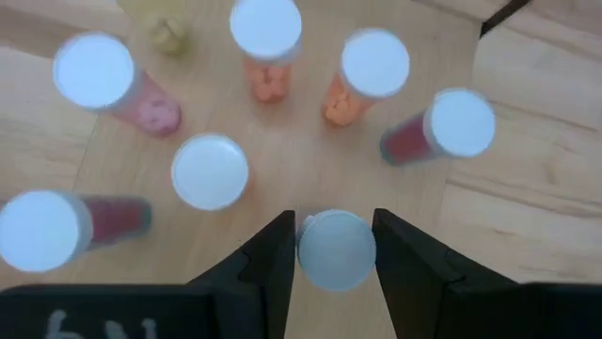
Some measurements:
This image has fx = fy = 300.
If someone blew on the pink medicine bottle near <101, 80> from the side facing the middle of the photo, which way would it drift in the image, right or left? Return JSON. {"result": "left"}
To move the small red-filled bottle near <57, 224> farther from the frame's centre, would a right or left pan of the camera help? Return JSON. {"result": "right"}
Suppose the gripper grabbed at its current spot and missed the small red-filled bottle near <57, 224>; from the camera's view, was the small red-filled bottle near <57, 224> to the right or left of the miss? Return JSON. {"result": "left"}
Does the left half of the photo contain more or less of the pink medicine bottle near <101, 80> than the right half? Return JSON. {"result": "more"}
